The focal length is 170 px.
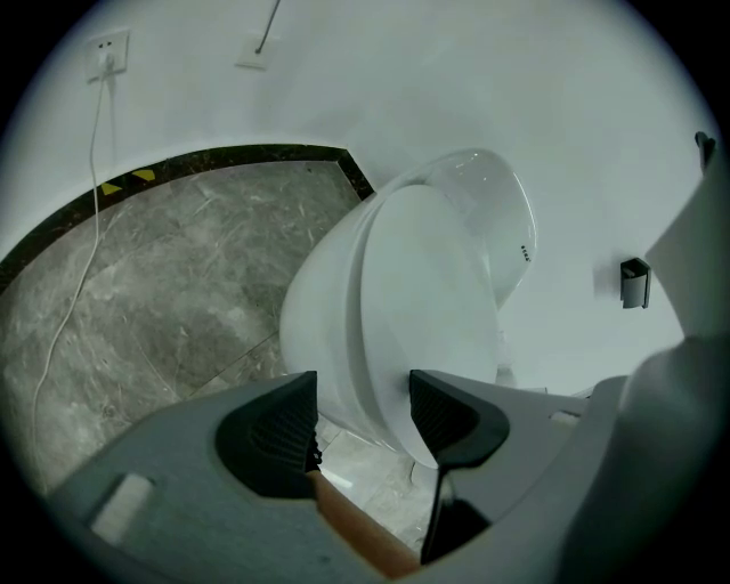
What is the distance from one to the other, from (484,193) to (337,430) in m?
0.824

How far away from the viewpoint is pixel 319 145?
2.142 ft

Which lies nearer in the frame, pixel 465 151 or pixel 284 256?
pixel 465 151

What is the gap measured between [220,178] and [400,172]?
750mm

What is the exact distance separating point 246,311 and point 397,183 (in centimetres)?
48.9

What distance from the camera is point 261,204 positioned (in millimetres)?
527

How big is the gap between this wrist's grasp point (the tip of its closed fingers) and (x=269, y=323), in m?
0.461

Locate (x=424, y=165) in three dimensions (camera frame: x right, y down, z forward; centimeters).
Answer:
(11.7, -24.1, 28.1)

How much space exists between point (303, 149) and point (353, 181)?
319 mm

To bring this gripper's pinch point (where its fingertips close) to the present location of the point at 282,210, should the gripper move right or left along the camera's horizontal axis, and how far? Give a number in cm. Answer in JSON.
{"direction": "left", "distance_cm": 31.5}

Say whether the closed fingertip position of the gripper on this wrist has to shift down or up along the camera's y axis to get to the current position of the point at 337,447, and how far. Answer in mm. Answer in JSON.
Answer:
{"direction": "down", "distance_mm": 494}

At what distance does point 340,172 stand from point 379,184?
0.243 m

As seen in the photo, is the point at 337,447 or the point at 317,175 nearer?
the point at 337,447

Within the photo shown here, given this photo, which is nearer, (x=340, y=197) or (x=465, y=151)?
(x=465, y=151)

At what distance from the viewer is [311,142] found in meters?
0.617

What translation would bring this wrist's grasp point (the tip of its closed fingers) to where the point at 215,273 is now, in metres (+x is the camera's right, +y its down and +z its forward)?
(-0.428, -0.101, 0.284)

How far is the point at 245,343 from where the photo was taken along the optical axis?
1.345 feet

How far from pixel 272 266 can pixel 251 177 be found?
37.5 cm

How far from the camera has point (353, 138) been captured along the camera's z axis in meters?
0.735

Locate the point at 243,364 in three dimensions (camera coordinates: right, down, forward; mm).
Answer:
(-329, 203, 392)

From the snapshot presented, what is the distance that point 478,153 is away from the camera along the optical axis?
0.900 feet

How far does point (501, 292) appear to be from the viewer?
1.351 feet

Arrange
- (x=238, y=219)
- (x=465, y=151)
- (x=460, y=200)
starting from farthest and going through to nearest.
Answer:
(x=238, y=219)
(x=460, y=200)
(x=465, y=151)

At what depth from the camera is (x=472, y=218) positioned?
0.377m

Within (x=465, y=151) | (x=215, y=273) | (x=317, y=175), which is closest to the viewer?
(x=465, y=151)

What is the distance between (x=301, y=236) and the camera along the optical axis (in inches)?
23.88

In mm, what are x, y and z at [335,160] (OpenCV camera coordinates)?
(-161, -737, 832)
